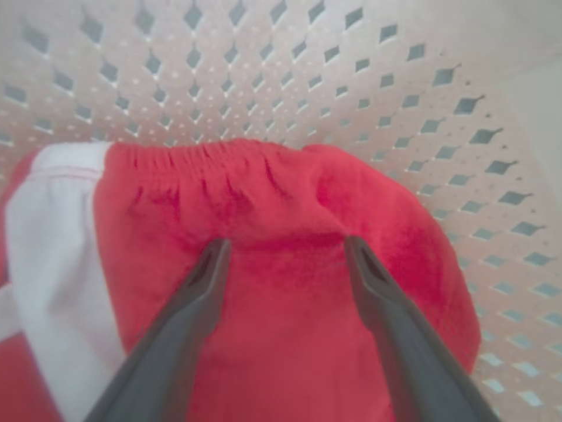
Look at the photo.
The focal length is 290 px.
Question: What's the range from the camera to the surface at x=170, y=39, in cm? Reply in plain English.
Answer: It's about 9.9 cm away.

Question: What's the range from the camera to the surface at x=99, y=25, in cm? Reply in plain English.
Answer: It's about 8.7 cm away.

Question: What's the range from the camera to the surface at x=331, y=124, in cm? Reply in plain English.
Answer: It's about 12.1 cm away.

